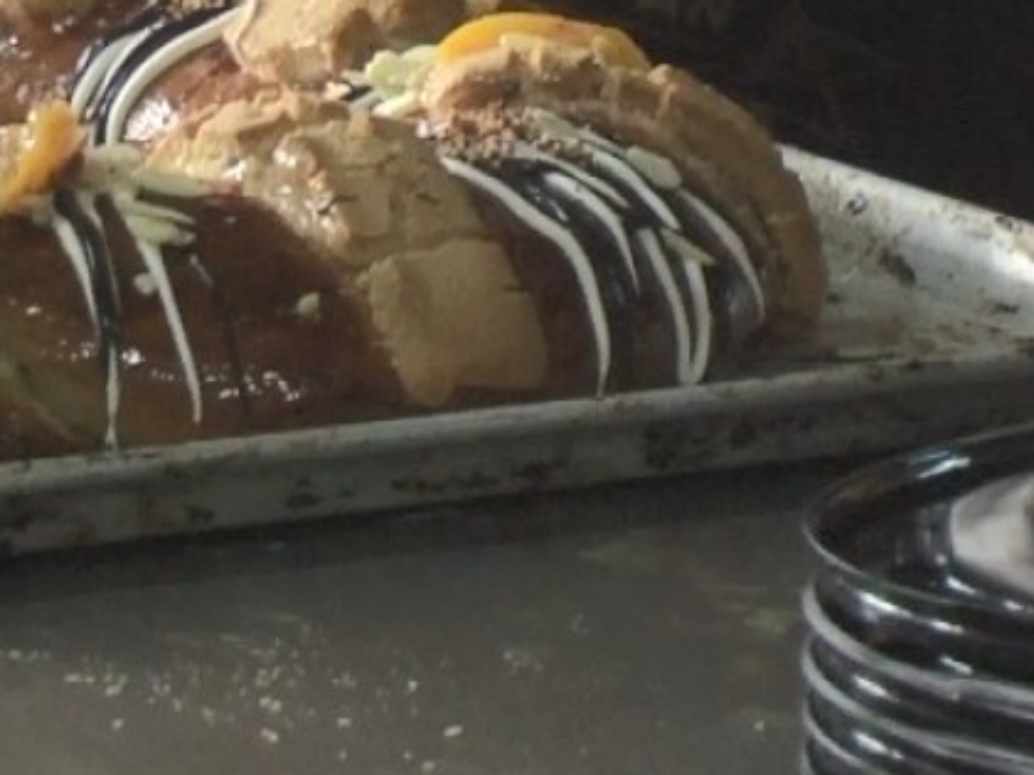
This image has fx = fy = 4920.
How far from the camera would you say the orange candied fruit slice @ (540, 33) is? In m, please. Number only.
1.44
